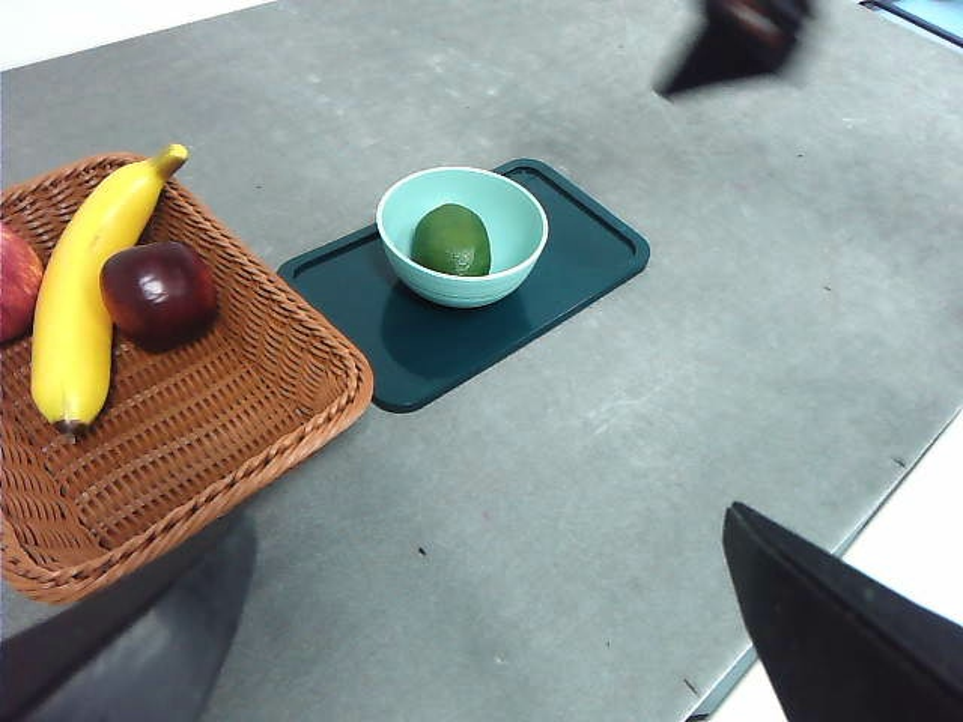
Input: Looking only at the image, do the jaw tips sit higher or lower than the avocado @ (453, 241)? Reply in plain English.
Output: In the image, the jaw tips appear lower than the avocado @ (453, 241).
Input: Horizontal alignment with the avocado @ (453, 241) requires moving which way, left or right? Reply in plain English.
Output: Relative to my fingers, the avocado @ (453, 241) is on my left.
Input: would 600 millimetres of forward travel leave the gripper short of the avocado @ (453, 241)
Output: no
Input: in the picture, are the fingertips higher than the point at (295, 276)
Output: No.
